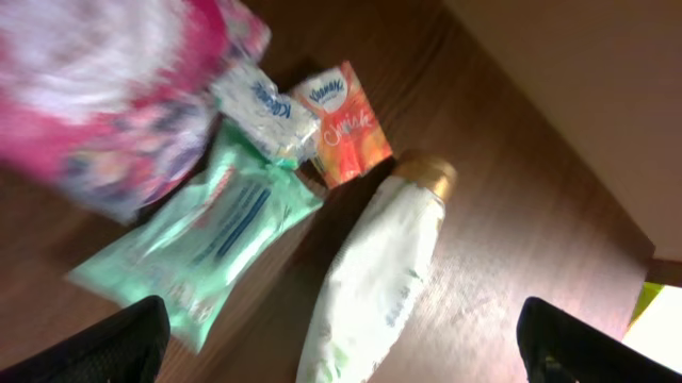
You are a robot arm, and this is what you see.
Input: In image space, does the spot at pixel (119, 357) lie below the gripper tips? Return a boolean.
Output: True.
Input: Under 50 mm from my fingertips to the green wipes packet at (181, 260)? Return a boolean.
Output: False
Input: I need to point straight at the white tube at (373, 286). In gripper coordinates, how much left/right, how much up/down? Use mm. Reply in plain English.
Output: Shift 23 mm to the right and 85 mm down.
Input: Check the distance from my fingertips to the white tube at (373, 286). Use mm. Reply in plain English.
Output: Close to 144 mm.
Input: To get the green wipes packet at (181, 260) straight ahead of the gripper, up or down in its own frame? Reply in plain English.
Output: You'd move down.
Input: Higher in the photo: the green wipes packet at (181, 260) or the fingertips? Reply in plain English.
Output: The green wipes packet at (181, 260) is higher in the photo.
